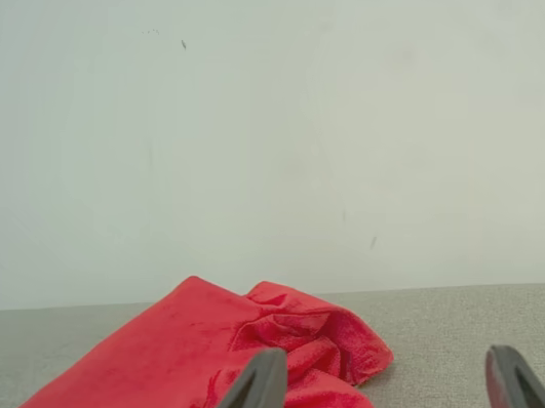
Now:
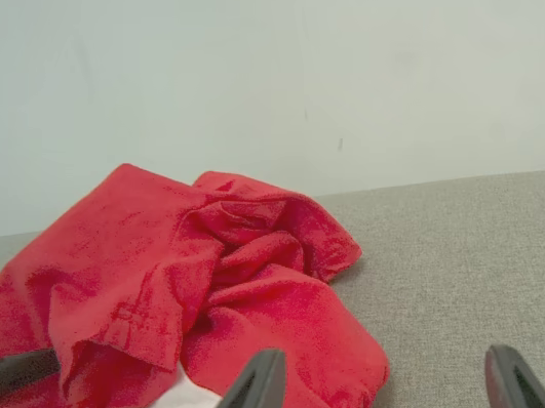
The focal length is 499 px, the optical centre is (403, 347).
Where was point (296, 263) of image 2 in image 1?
[333, 367]
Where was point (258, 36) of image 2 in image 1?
[308, 148]
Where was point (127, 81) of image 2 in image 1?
[187, 177]
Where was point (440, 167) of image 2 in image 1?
[465, 269]
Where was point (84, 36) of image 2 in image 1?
[154, 137]
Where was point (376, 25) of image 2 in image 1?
[414, 145]
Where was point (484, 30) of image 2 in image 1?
[511, 155]
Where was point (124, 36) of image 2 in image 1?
[189, 140]
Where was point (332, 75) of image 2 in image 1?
[371, 184]
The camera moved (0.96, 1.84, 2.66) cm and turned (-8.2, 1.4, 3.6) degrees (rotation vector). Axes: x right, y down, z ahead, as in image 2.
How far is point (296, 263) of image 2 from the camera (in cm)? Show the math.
Same point in image 1: (333, 367)
Lens distortion: small
Without the rotation = (333, 367) rotated by (8.2, -1.4, -3.6) degrees = (319, 300)
Parallax in y = 300 − 263 = 37 px
Pixels from centre = 300 − 347 = -47 px
Depth = (focal length × move down − pixels from centre × move ahead) ÷ parallax = (499 × 1.84 − (-47) × 2.66) ÷ 37 = (918.16 − (-125.02)) ÷ 37 = 1043.18 ÷ 37 = 28.2 cm
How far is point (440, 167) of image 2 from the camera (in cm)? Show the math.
Same point in image 1: (465, 269)
Lens distortion: small
Without the rotation = (465, 269) rotated by (8.2, -1.4, -3.6) degrees = (447, 190)
Parallax in y = 190 − 167 = 23 px
Pixels from centre = 190 − 347 = -157 px
Depth = (focal length × move down − pixels from centre × move ahead) ÷ parallax = (499 × 1.84 − (-157) × 2.66) ÷ 23 = (918.16 − (-417.62)) ÷ 23 = 1335.78 ÷ 23 = 58.1 cm
